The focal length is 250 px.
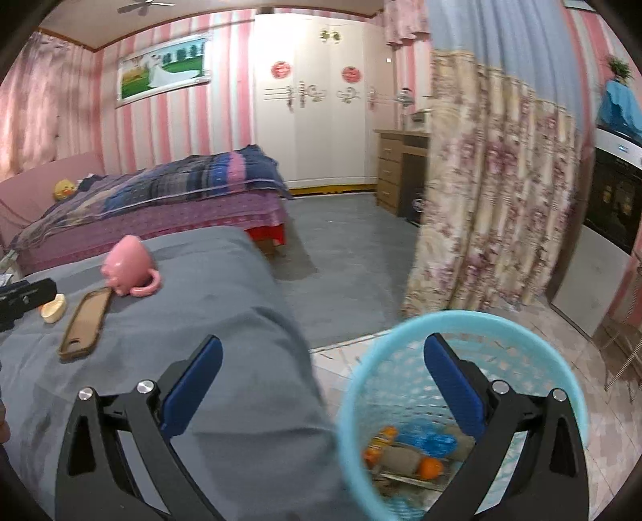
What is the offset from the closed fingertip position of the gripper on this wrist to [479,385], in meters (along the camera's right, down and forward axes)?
(0.053, 0.006, -0.065)

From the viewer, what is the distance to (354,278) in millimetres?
1217

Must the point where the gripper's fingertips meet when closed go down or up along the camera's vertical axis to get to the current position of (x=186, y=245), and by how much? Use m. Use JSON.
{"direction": "up", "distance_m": 0.069}

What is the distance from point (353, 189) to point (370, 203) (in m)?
0.456

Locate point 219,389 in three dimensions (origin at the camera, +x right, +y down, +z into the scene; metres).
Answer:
(-0.087, 0.108, 0.177)

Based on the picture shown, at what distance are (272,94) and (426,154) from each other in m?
1.596

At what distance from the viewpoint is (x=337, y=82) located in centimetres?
209.1

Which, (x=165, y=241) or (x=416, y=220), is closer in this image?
(x=165, y=241)

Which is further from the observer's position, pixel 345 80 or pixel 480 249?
pixel 345 80

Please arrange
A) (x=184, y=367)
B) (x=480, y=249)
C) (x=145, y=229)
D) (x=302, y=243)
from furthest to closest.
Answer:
1. (x=302, y=243)
2. (x=145, y=229)
3. (x=480, y=249)
4. (x=184, y=367)

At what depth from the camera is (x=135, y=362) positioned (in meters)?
0.185

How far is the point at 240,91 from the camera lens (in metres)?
2.333

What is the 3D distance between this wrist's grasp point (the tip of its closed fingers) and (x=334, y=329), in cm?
81.9

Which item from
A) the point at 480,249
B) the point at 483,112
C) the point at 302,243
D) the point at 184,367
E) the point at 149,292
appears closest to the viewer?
the point at 184,367

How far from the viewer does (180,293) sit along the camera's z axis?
0.951 ft

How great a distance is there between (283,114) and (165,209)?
5.549ft

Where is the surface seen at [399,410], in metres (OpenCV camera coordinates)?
(0.110, 0.209, 0.290)

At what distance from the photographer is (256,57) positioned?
1.744m

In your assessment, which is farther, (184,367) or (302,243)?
(302,243)

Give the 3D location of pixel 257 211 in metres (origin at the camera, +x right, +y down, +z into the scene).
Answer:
(-0.312, -0.250, 1.157)

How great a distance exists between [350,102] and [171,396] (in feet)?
9.253

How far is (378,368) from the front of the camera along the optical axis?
0.207m

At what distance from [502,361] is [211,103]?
10.796ft

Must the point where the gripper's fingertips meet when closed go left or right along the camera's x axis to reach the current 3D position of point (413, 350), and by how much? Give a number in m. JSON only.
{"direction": "right", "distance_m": 0.099}

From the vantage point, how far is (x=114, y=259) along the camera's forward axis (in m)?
0.259

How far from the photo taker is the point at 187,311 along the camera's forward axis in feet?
0.847

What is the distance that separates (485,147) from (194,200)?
3.919 ft
